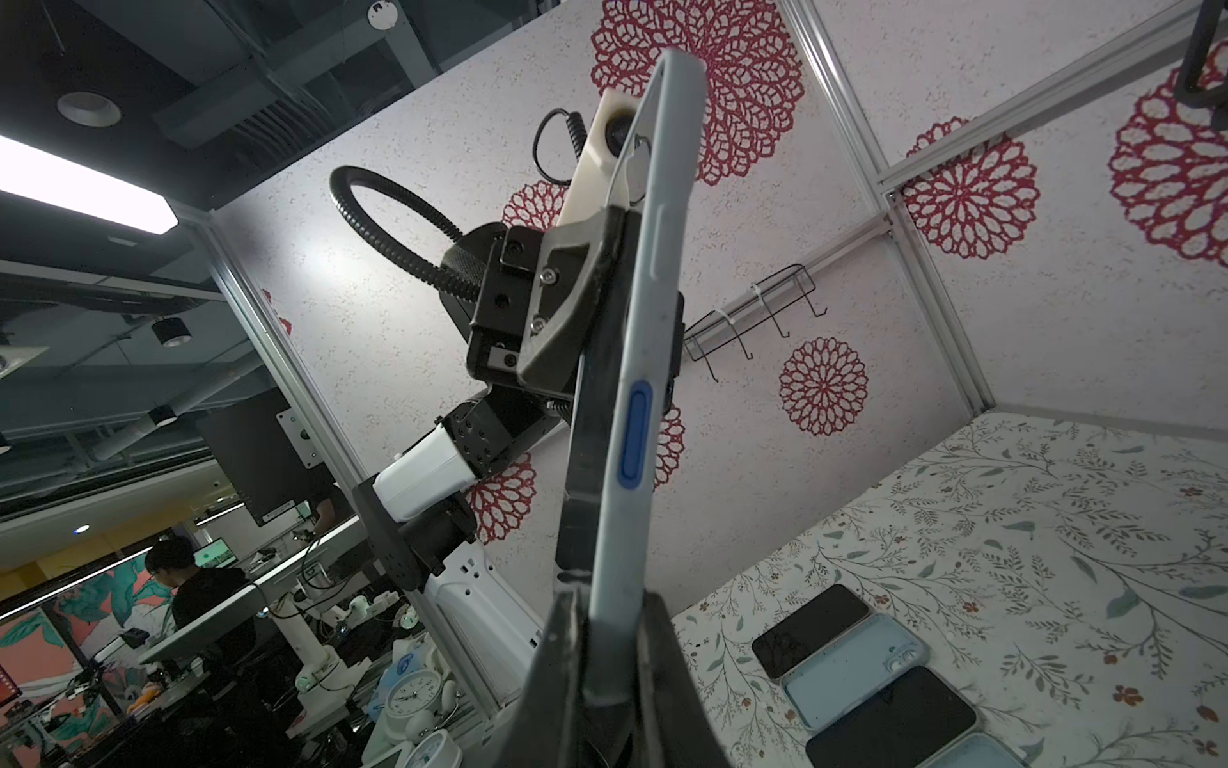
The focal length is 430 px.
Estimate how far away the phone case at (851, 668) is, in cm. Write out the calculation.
Physical size ≈ 15.2 cm
Edges: (794, 706), (909, 631)
Apparent size = √((909 − 794)² + (706 − 631)²) = 137 px
Depth = focal length × physical size / apparent size = 430 × 15.2 / 137 = 47.7 cm
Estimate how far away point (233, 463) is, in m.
0.752
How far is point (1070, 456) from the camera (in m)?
0.572
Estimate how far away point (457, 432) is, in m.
0.329
